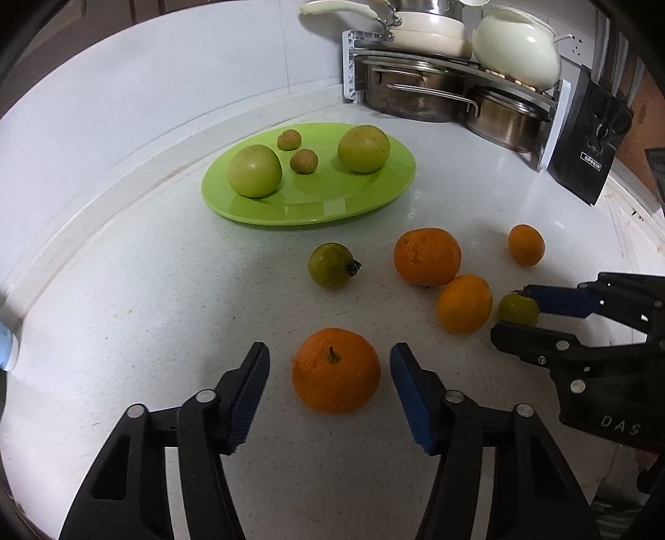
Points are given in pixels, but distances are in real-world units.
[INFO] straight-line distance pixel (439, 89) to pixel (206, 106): 37.7 centimetres
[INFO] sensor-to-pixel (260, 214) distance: 19.0 centimetres
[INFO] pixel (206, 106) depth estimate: 28.0 centimetres
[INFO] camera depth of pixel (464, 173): 25.6 centimetres
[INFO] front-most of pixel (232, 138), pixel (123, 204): pixel (123, 204)
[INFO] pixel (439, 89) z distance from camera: 31.6 centimetres
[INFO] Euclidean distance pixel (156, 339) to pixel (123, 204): 24.5 centimetres
